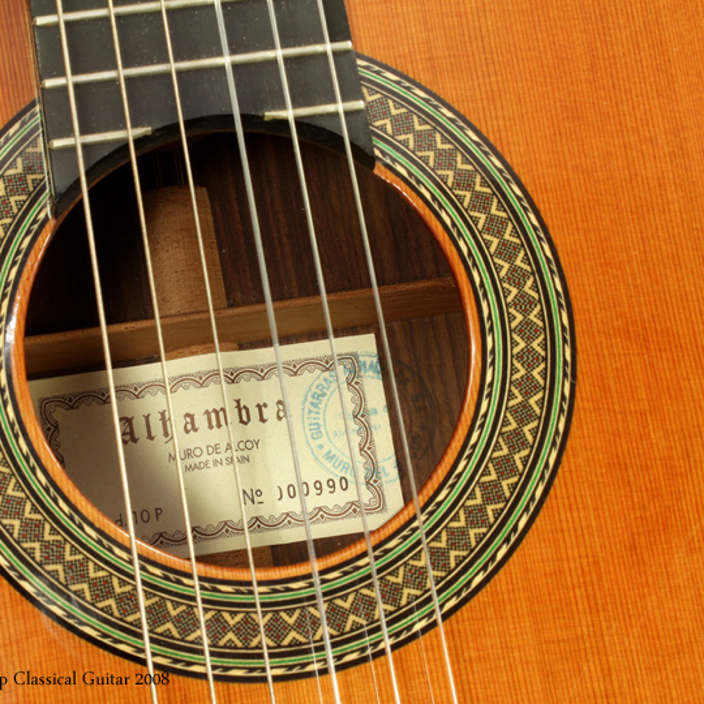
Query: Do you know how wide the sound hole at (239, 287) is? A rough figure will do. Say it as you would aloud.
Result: ninety-three millimetres
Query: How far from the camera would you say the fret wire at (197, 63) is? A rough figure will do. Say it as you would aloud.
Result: two hundred seventeen millimetres
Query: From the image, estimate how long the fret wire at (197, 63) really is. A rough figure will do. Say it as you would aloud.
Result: fifty-five millimetres
